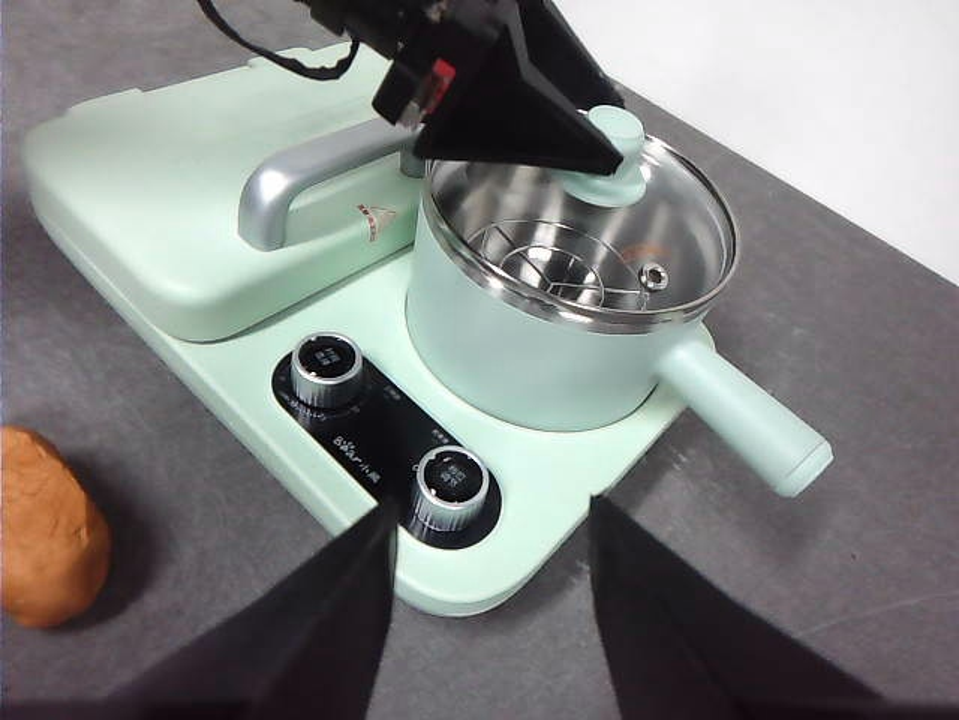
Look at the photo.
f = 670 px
the potato seen at (45, 525) offset from fingertips along pointing direction: 12.9 centimeters
planar TCP move to the potato seen at (45, 525): left: 18.3 centimeters and down: 9.2 centimeters
end effector approach offset of the small steamer seen at (525, 345): 18.1 centimeters
